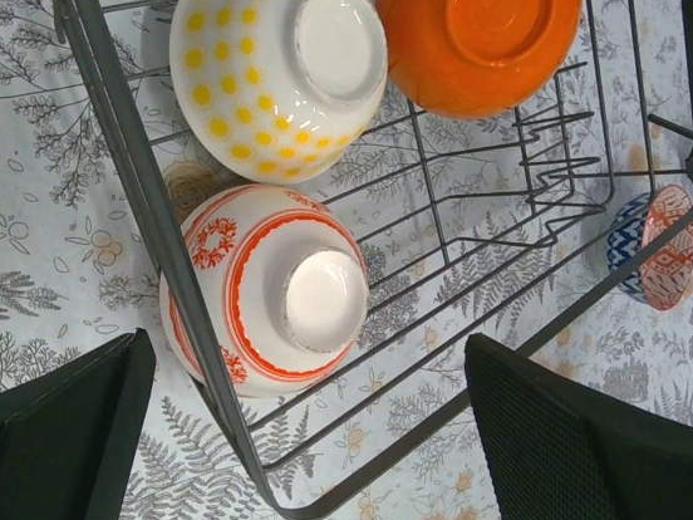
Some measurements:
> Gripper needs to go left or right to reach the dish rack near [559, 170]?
right
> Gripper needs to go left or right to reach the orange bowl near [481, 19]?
right
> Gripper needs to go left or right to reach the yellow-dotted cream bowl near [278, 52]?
left
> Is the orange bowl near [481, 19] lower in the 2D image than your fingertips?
no
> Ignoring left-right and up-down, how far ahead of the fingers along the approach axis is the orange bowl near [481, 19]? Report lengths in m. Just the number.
0.195
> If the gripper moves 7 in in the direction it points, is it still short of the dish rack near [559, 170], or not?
yes
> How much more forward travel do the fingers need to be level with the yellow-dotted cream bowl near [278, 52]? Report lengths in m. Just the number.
0.141
